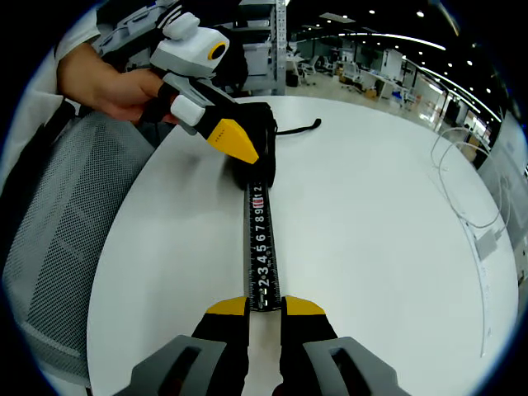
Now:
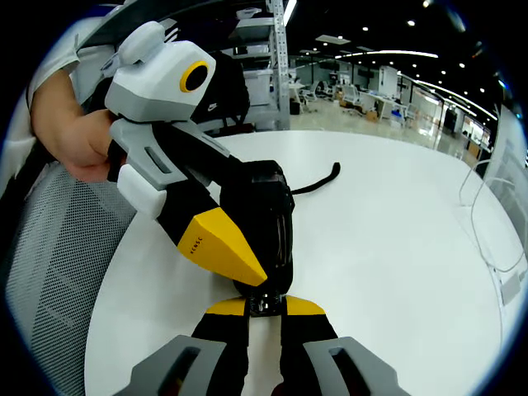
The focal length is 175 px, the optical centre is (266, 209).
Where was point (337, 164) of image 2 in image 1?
[318, 120]
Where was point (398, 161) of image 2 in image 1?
[376, 124]
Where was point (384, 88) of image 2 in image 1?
[386, 70]
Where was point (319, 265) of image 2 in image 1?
[296, 176]
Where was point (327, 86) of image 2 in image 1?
[328, 61]
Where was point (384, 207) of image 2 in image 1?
[353, 150]
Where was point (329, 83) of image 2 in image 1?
[330, 59]
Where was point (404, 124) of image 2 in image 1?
[404, 106]
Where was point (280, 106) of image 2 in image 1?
[277, 77]
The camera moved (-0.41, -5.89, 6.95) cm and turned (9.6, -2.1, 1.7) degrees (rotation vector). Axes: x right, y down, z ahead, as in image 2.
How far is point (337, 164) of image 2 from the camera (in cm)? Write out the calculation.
Same point in image 1: (318, 120)
Lens distortion: too large to triangulate
Estimated depth ≈ 26.7 cm
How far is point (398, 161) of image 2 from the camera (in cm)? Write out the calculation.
Same point in image 1: (376, 124)
Lens distortion: too large to triangulate
Estimated depth ≈ 29.8 cm
